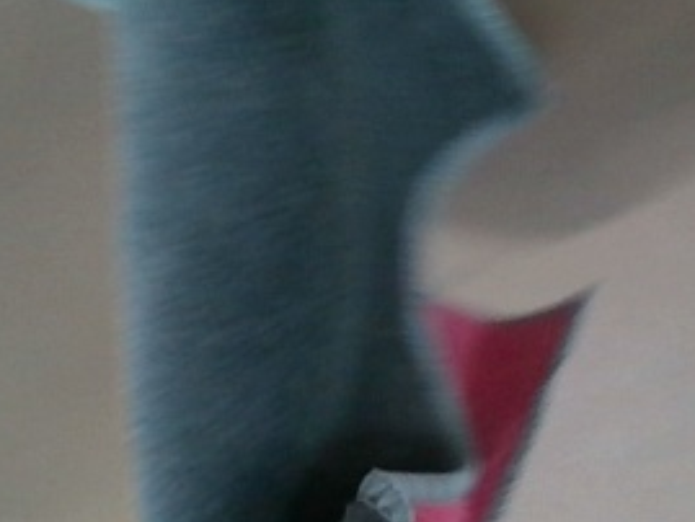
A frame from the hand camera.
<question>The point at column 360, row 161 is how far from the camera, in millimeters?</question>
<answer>I'd estimate 207 mm.</answer>
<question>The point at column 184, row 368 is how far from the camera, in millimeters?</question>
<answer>I'd estimate 169 mm.</answer>
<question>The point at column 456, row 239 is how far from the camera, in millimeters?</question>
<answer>I'd estimate 312 mm.</answer>
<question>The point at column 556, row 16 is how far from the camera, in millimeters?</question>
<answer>I'd estimate 257 mm.</answer>
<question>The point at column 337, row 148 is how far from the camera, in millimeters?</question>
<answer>I'd estimate 200 mm.</answer>
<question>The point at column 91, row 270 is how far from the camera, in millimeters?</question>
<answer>I'd estimate 334 mm.</answer>
